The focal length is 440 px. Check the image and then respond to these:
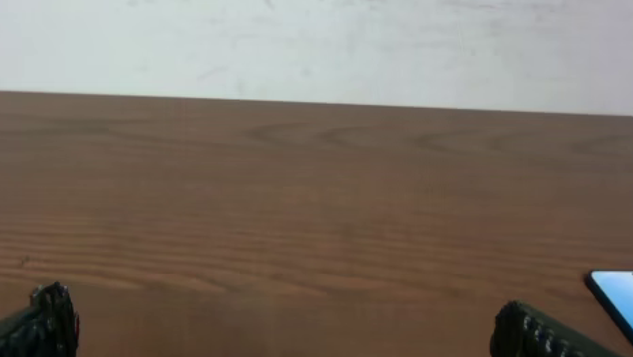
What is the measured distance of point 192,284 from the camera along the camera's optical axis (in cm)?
32.3

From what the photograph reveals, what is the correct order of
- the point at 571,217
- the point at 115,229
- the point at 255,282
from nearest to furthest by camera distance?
the point at 255,282
the point at 115,229
the point at 571,217

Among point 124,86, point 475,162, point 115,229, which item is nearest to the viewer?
point 115,229

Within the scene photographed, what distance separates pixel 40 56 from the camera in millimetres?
559

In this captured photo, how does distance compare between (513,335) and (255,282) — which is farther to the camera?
(255,282)

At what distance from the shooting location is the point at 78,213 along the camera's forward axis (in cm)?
38.0

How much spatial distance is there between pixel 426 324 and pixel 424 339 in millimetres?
14

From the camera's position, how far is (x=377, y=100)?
625 millimetres

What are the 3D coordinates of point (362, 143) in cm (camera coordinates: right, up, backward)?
(5.4, 4.1, -53.1)

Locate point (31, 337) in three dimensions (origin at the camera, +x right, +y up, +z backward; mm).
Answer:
(-54, -30, -81)

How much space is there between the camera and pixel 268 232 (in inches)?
14.97

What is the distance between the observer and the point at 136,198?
40.5 centimetres

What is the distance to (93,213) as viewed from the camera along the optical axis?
38.2 centimetres

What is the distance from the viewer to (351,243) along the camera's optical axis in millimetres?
377

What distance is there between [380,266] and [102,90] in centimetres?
45.7

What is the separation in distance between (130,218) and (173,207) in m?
0.039

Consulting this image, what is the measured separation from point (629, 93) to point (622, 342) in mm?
469

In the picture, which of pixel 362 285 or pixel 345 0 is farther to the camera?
pixel 345 0

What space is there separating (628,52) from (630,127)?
0.332 feet

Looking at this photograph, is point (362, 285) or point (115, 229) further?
point (115, 229)

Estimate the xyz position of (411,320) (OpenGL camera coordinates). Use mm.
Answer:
(65, -99, -313)

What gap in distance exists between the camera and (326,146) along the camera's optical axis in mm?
518

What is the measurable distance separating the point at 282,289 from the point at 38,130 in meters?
0.380
